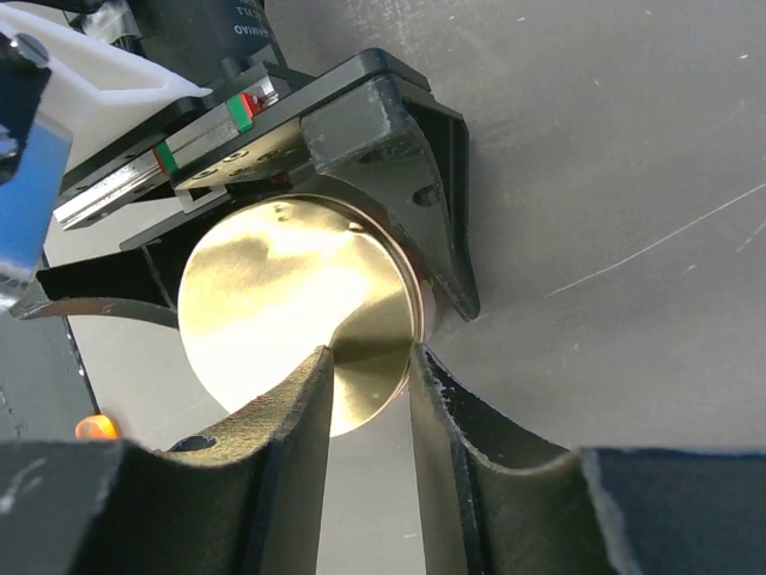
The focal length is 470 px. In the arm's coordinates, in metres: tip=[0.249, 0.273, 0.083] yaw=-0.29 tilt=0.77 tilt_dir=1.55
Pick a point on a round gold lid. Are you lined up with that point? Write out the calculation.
Round gold lid: at (296, 274)
Where the gripper would land if lowered straight down: (371, 354)
Offset right in the picture ≈ -0.025 m
Offset up in the picture ≈ 0.025 m
Picture right, in the arm's axes = (cos(yaw), sin(yaw)) = (cos(-0.29), sin(-0.29)) = (0.958, -0.286)
Picture up, in the arm's axes = (-sin(yaw), cos(yaw)) = (0.286, 0.958)
Move = offset right × picture right + offset up × picture up = -0.025 × (0.958, -0.286) + 0.025 × (0.286, 0.958) = (-0.017, 0.031) m
Target = tip + move = (0.249, 0.273) + (-0.017, 0.031) = (0.232, 0.304) m
Length of the move = √((-0.017)² + 0.031²) = 0.035 m
Lined up (within 0.02 m)? 0.035 ≥ 0.02, so no
